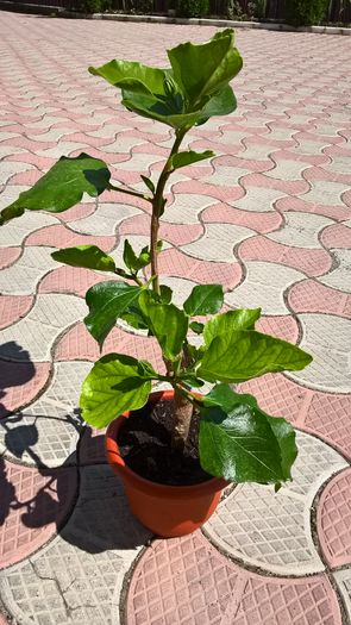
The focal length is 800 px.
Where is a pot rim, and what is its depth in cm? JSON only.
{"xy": [144, 481], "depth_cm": 99.6}
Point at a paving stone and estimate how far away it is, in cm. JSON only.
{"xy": [276, 516], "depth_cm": 113.2}
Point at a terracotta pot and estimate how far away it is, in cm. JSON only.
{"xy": [160, 497], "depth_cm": 99.3}
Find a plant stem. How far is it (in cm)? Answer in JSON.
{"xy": [160, 207], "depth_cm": 90.7}
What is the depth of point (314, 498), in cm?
115.7
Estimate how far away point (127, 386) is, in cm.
89.0
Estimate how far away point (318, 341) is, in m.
1.487
